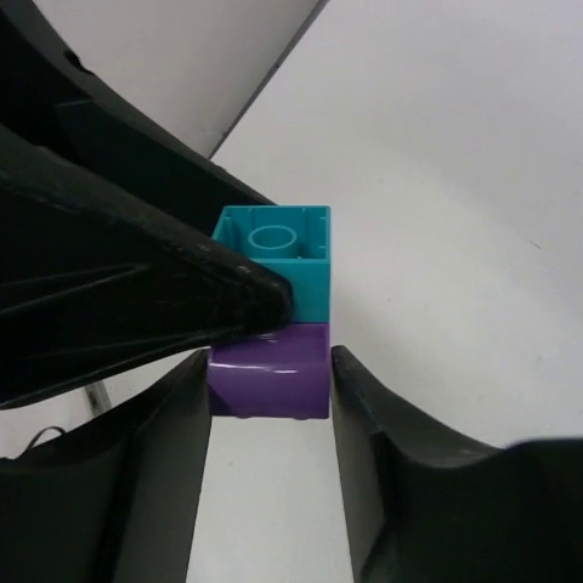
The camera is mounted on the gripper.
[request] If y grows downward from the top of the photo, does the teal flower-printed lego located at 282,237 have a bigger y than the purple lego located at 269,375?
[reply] No.
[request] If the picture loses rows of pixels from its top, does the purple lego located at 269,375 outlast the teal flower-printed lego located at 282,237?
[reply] Yes.
